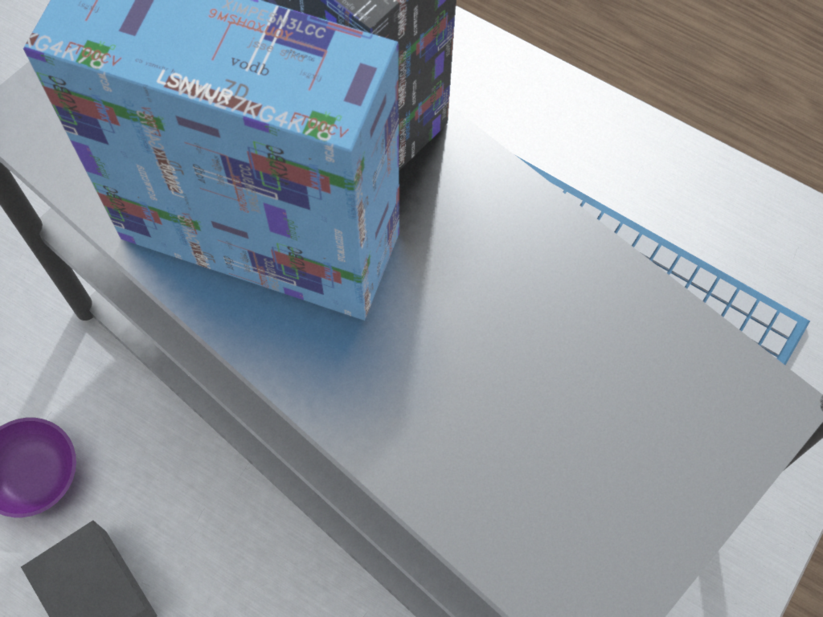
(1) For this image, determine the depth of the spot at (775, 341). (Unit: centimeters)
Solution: ~99.7 centimeters
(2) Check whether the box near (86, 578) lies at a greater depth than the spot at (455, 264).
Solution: yes
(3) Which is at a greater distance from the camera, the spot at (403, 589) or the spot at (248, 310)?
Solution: the spot at (403, 589)
